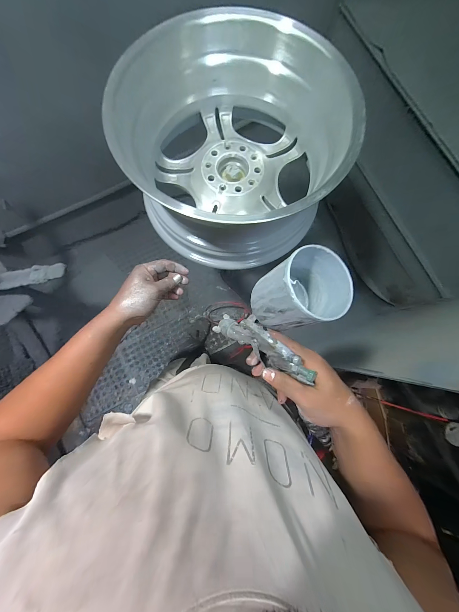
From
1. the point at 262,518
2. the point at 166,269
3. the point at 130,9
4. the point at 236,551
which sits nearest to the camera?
the point at 236,551

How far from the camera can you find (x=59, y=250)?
142.8cm

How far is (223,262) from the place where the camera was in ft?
1.966

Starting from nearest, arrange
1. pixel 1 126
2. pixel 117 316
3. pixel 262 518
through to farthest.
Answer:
pixel 262 518 → pixel 117 316 → pixel 1 126

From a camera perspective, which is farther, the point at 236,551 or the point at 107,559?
the point at 236,551

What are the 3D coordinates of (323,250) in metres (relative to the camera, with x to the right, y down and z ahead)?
(0.100, -0.059, 0.246)

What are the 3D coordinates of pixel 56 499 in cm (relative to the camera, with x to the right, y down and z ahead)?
(-12.5, 14.0, 16.8)

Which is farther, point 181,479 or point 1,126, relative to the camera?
point 1,126

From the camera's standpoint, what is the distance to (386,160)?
45.28 inches

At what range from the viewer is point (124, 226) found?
5.054 ft

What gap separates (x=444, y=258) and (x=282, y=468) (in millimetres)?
1210

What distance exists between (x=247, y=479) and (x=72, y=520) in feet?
0.452

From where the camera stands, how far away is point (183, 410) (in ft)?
0.984

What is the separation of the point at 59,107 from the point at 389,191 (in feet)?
5.182

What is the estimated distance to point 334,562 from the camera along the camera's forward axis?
182 mm

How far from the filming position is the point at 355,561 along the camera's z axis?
19.1 cm

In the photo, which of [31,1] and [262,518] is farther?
[31,1]

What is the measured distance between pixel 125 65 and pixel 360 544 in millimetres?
757

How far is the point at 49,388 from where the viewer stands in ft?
1.059

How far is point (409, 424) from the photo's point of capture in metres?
1.302

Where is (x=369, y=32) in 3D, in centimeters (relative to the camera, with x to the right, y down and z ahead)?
(55.2, -107.9, 91.4)

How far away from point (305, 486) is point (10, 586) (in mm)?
232

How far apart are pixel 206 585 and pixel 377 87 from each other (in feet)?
5.043
